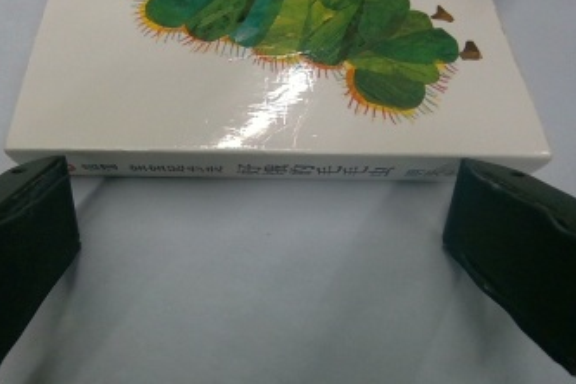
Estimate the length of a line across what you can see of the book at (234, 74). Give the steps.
Physical size ≈ 12.5 cm
Edge pixels: (26, 74), (519, 74)
Apparent size = 519 − 26 = 493 px
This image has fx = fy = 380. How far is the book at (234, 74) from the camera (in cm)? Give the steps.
Distance from the camera = focal length × physical size ÷ apparent size = 380 × 12.5 ÷ 493 = 9.6 cm
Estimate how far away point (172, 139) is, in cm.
9.0
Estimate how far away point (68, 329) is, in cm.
8.8
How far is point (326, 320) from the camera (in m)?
0.090
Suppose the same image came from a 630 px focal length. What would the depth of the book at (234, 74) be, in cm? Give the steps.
Distance from the camera = focal length × physical size ÷ apparent size = 630 × 12.5 ÷ 493 = 16.0 cm
